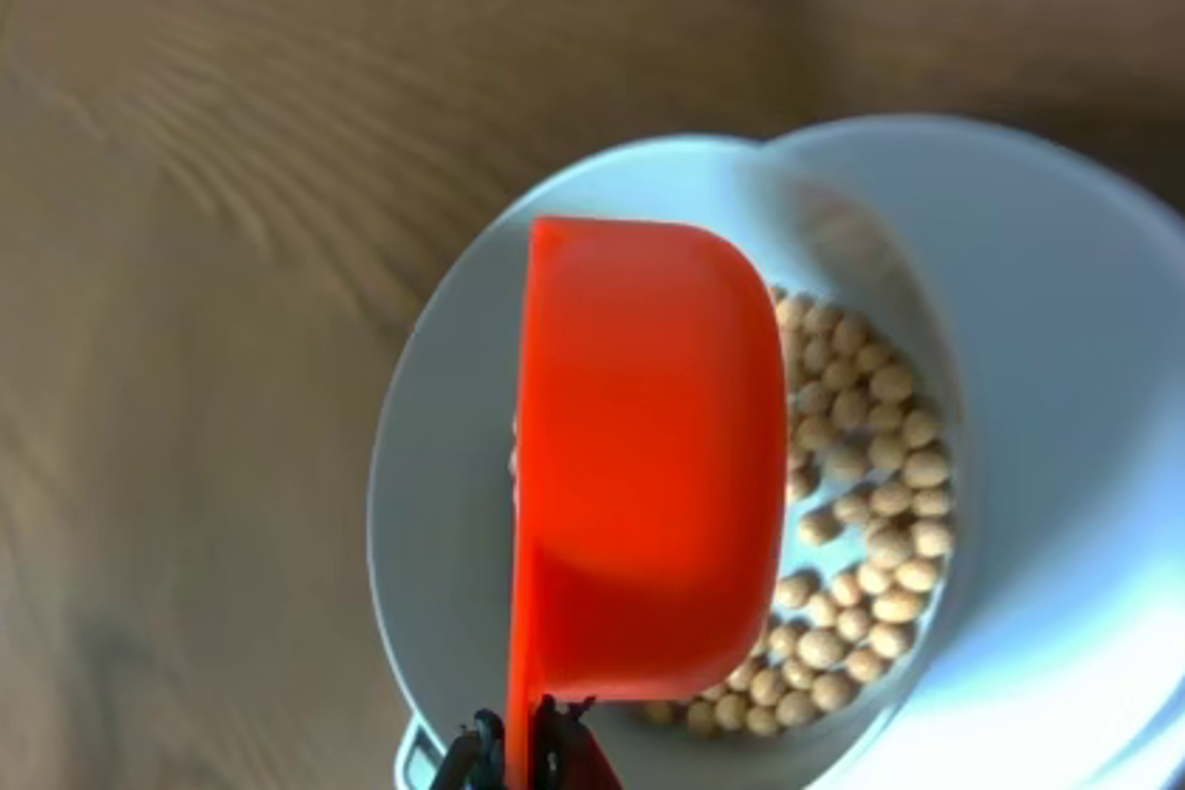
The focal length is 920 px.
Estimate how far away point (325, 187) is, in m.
0.374
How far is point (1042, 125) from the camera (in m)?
0.194
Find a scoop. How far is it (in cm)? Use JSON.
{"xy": [653, 396], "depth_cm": 9.4}
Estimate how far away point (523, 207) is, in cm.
17.7
